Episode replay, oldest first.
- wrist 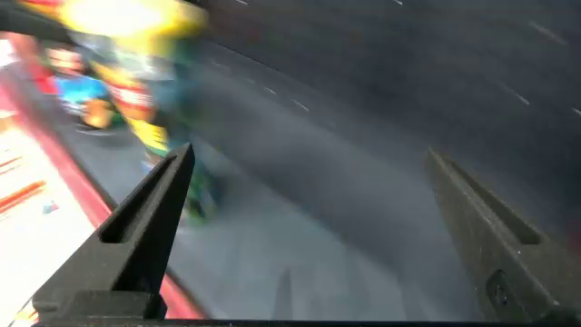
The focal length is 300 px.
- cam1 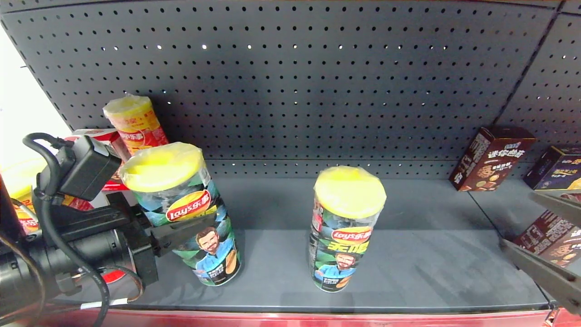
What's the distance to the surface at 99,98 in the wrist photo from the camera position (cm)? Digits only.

35.6

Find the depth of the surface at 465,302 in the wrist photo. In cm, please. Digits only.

29.1

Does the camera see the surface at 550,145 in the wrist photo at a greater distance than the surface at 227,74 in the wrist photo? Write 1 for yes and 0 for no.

0

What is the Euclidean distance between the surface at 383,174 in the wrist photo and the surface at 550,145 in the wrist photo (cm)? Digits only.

18.8

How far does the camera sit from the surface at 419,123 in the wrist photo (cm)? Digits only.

40.0

